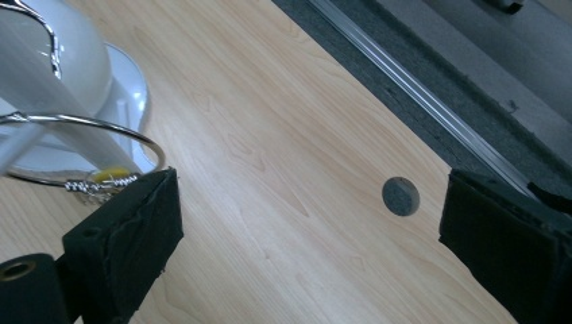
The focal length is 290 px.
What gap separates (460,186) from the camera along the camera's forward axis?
0.08 m

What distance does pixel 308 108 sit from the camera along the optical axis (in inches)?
14.80

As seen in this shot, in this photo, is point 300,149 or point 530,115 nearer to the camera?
point 300,149

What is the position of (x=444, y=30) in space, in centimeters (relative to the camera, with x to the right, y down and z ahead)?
(73.3, -60.5, 134.2)

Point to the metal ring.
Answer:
[87,122]

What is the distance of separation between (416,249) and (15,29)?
464 mm

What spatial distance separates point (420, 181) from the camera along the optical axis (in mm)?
367

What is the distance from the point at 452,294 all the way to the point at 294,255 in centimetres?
18.5

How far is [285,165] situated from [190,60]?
0.595ft

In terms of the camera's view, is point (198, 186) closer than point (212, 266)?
No

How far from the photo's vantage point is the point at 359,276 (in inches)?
12.41

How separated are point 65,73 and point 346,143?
290mm

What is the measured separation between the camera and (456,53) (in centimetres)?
130.3

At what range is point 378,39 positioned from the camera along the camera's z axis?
1.25m

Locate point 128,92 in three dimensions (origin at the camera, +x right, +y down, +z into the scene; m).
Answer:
(-0.178, -0.079, 0.332)

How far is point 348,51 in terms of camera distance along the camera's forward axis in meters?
1.20

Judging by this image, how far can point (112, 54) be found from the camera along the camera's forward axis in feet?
1.13
